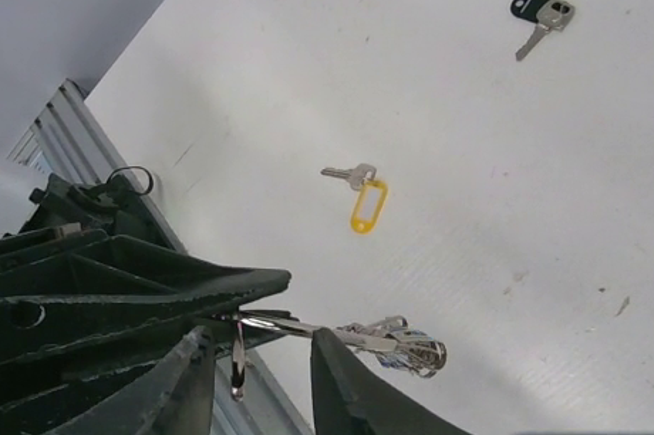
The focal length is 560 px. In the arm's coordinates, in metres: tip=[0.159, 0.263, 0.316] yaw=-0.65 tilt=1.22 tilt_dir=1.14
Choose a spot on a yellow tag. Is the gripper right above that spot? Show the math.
Yellow tag: pixel (374, 191)
Going straight down, the gripper lands at: (479, 397)
Gap right in the image ~ -0.069 m
Gap up in the image ~ 0.177 m
Image right, in the arm's axes = (cos(yaw), sin(yaw)) = (cos(-0.65), sin(-0.65)) = (0.796, -0.605)
Image up, in the arm's axes = (-sin(yaw), cos(yaw)) = (0.605, 0.796)
Move = gap right * image right + gap up * image up = -0.069 * (0.796, -0.605) + 0.177 * (0.605, 0.796) = (0.052, 0.183) m
Goal = tip + move = (0.159, 0.263) + (0.052, 0.183) = (0.211, 0.446) m
Distance to move = sqrt(0.052**2 + 0.183**2) = 0.190 m
Lined up (within 0.02 m)? 0.190 >= 0.02, so no
